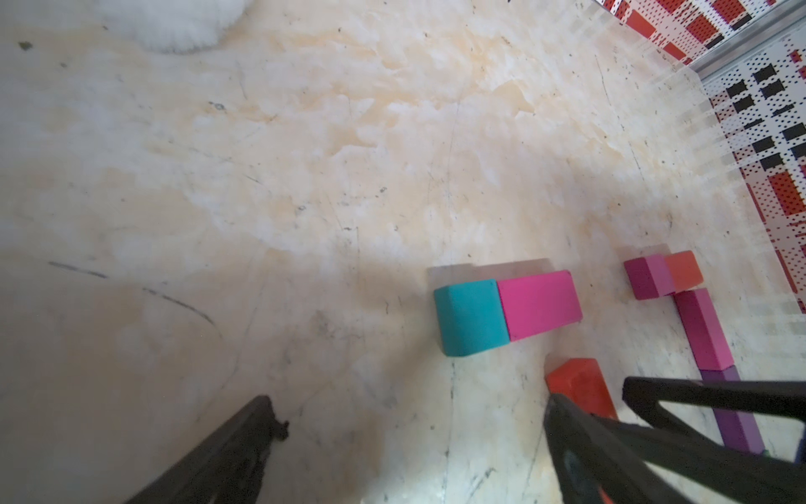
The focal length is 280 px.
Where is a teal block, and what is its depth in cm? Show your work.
Location: (468, 303)
Opposite edges: (439, 323), (503, 312)
Size in pixels = √((503 - 439)² + (323 - 312)²) = 65 px
Real size ≈ 3.2 cm
Distance from the camera = focal length · real size / size in pixels = 280 · 3.2 / 65 = 13.8 cm
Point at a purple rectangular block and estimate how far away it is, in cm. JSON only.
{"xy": [695, 305], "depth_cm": 23.6}
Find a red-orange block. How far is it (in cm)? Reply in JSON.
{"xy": [684, 268], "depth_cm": 24.0}
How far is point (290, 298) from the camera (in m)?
0.112
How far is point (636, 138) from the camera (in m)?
0.307
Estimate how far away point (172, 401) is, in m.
0.089
